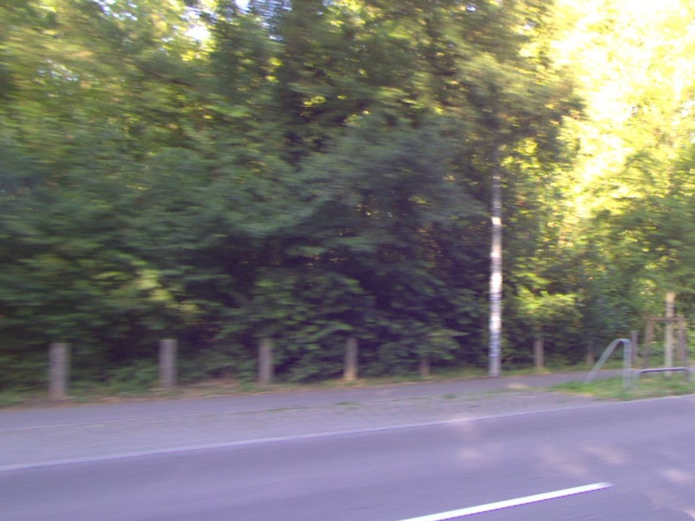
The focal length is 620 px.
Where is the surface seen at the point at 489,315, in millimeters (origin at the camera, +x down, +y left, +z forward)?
(1119, -2994, 12920)

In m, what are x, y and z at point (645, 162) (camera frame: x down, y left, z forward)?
(-1.65, -5.15, 10.34)

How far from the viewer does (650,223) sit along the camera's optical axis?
10918 millimetres

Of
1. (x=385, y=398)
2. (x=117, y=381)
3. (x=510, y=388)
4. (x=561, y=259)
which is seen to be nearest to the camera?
(x=385, y=398)

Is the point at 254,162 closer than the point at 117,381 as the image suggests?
No

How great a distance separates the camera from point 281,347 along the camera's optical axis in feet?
40.8

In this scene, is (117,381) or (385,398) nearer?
(385,398)

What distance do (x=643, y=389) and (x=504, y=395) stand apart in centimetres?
236

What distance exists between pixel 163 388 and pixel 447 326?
18.2ft

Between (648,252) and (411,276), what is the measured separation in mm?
4483

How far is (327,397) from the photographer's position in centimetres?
937

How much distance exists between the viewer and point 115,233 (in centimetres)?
1080

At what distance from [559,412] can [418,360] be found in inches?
206

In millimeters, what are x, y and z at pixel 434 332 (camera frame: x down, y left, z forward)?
(1415, -1813, 12743)

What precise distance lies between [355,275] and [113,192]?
4.85 m

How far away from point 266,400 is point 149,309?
129 inches

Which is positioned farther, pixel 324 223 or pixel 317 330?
pixel 317 330

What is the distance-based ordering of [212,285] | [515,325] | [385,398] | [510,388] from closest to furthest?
1. [385,398]
2. [510,388]
3. [212,285]
4. [515,325]

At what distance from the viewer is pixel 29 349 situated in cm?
1067

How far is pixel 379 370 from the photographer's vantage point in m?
12.5

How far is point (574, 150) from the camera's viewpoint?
13.2 m

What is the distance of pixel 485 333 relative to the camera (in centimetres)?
1413

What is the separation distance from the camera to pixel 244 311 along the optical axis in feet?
37.6
